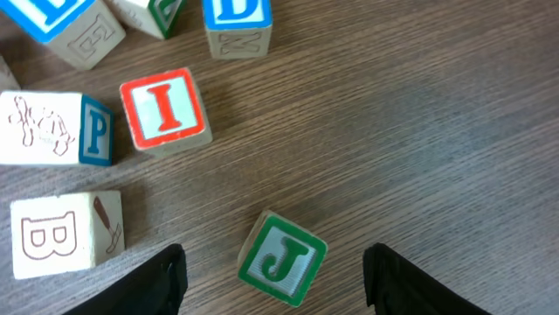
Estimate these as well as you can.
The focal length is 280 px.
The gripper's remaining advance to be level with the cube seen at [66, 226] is 18 millimetres.
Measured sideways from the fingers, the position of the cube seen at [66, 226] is 85 millimetres left.
